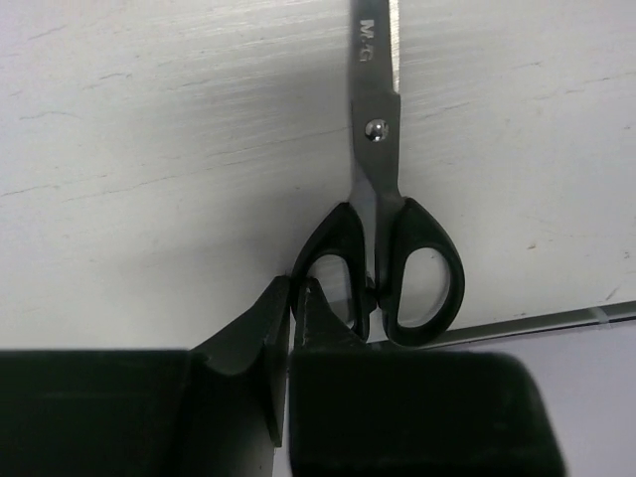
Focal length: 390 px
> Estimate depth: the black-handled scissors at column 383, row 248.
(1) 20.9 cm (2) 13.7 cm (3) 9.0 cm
2
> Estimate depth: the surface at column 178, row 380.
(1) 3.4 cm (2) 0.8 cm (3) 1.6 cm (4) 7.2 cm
1
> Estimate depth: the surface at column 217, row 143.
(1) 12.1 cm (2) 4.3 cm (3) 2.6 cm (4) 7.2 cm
1
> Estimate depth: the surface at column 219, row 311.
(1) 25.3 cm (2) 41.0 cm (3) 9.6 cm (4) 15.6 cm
4
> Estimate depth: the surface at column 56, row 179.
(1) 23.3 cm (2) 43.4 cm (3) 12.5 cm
3
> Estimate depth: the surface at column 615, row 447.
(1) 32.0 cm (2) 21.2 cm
2
